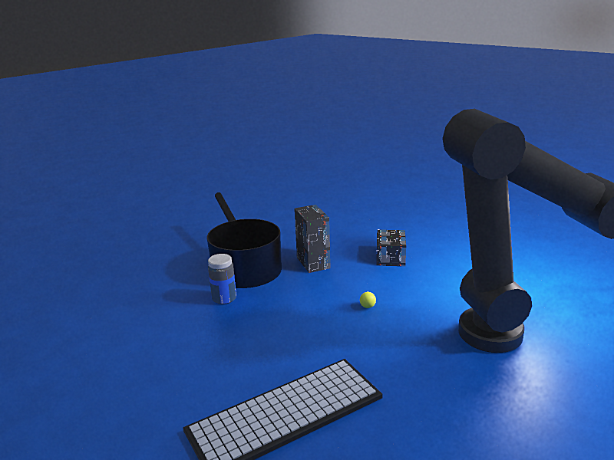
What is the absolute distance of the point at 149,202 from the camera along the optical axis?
81.17 inches

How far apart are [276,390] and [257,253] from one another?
441 mm

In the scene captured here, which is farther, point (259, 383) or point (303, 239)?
point (303, 239)

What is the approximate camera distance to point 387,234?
159.0 cm

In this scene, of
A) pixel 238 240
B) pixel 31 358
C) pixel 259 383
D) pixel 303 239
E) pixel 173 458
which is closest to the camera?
pixel 173 458

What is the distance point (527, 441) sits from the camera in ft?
3.182

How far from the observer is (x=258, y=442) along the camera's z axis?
969 mm

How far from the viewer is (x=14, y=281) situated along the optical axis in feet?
5.111

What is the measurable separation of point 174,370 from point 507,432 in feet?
2.199

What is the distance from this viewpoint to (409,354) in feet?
3.936

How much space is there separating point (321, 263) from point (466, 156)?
0.626 m

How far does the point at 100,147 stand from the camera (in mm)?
2759

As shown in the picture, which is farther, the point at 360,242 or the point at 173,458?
the point at 360,242

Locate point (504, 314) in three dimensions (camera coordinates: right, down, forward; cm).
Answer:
(41.3, 17.7, 116.1)

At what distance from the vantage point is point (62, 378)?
117.2 centimetres

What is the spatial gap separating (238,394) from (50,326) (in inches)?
21.77

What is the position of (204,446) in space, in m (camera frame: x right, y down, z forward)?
(-0.178, 0.377, 0.966)

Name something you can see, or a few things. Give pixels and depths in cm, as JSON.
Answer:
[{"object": "pot", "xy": [243, 237], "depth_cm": 162.6}, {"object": "box", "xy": [391, 248], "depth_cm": 153.2}, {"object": "keyboard", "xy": [282, 414], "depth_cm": 102.9}, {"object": "jar", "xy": [222, 278], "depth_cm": 137.2}]
